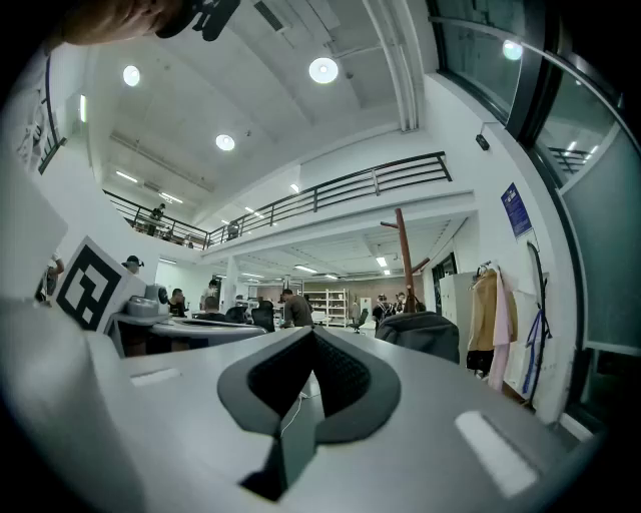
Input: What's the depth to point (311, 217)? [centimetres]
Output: 269
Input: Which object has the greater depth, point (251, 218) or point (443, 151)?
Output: point (251, 218)
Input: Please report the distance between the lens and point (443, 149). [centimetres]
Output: 191
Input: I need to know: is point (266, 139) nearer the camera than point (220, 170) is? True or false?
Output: True.
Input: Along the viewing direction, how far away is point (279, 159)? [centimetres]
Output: 387
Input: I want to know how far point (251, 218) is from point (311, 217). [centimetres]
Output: 232
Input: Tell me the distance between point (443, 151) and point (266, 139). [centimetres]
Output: 437
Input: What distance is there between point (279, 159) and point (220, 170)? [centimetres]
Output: 250
